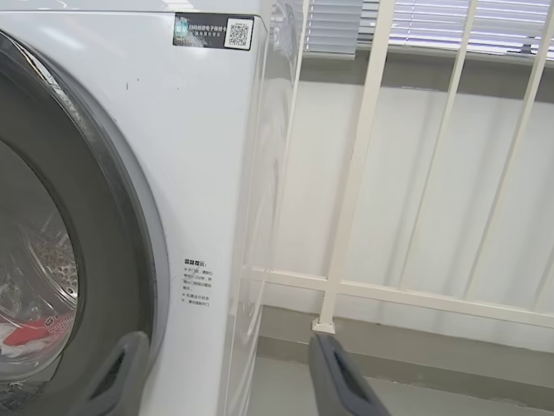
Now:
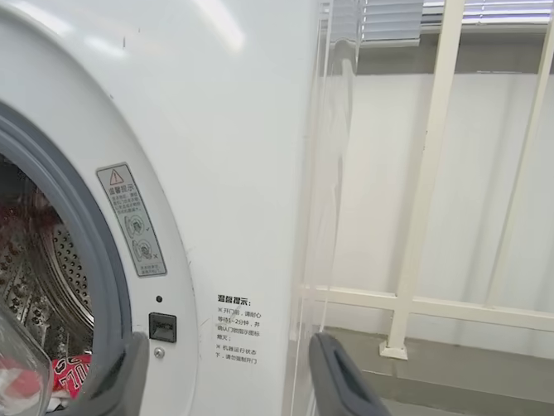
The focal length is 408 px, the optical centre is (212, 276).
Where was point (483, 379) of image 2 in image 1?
[396, 348]
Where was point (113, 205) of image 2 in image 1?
hidden
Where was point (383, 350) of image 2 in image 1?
[315, 326]
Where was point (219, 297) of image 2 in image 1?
[185, 261]
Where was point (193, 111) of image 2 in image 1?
[170, 129]
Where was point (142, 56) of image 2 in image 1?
[134, 88]
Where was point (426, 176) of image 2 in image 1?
[355, 175]
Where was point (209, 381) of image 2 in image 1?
[174, 321]
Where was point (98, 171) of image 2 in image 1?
hidden
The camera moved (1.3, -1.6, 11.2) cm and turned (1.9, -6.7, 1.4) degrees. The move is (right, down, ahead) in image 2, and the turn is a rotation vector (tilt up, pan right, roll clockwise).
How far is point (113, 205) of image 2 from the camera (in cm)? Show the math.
In image 1: hidden, so can't triangulate
Estimated depth ≈ 28.7 cm
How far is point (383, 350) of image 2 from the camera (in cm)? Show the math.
In image 1: (315, 326)
Lens distortion: small
Without the rotation = (315, 326) rotated by (-1.9, 6.7, -1.4) degrees = (370, 339)
Shift in x = 370 − 383 = -13 px
Pixels from centre = 370 − 212 = 158 px
Depth = (focal length × move right − pixels from centre × move ahead) / shift = (408 × 1.3 − 158 × 11.2) / (-13) = (530.4 − 1769.6) / (-13) = -1239.2 / (-13) = 95.3 cm
